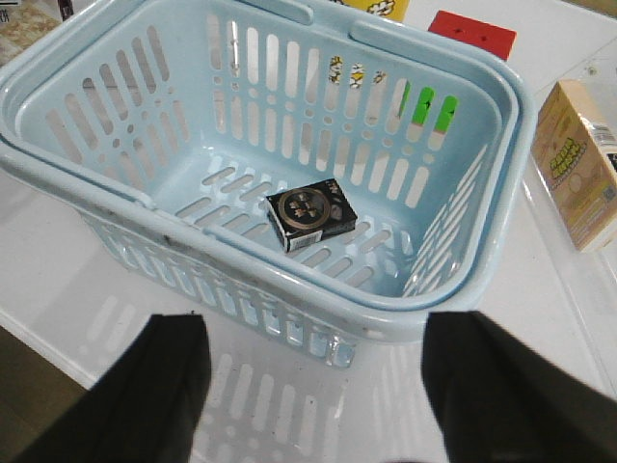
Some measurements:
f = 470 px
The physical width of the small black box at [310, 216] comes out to 2.9 inches.
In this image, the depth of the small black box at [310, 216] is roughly 17.2 inches.
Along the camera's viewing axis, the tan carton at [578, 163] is 17.8 inches out.
